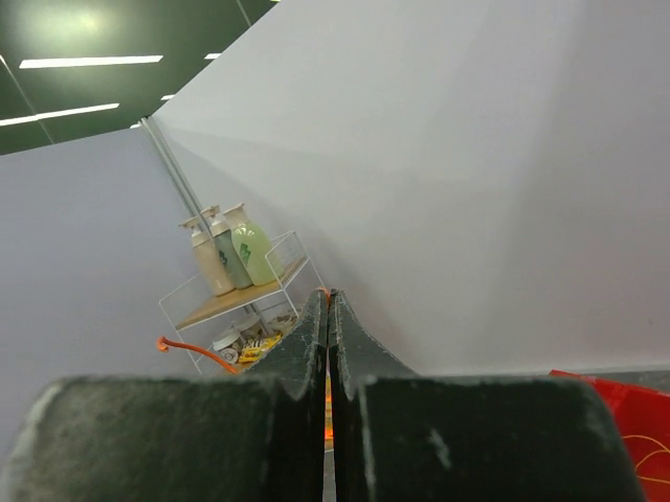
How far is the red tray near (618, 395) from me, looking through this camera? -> 62.5 cm
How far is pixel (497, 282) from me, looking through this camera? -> 85.9 cm
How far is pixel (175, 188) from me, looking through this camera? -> 118.8 cm
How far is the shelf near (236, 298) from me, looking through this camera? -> 91.6 cm
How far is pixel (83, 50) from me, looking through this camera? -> 306.9 cm
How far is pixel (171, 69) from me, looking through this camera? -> 350.0 cm
